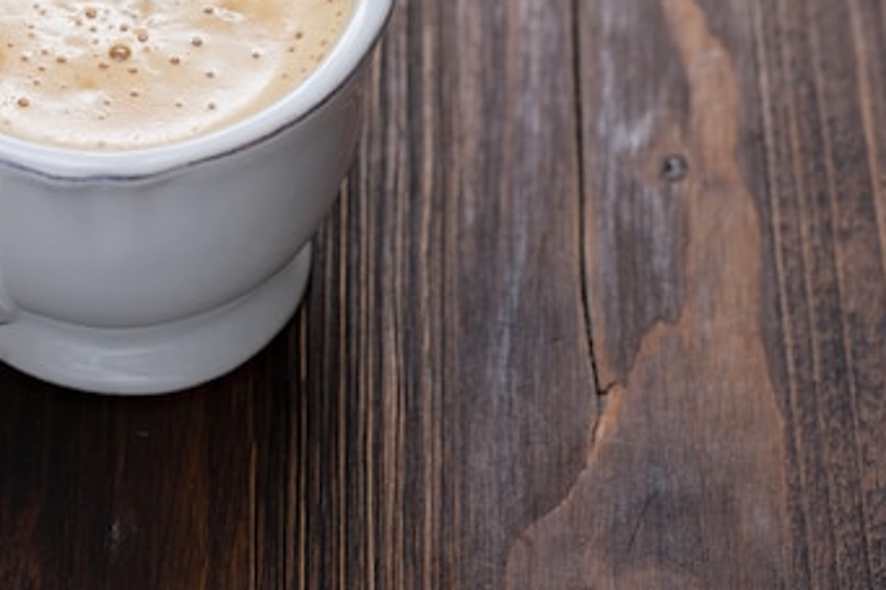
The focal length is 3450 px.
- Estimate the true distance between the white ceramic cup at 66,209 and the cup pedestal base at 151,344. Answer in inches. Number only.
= 2
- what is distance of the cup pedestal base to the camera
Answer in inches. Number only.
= 25
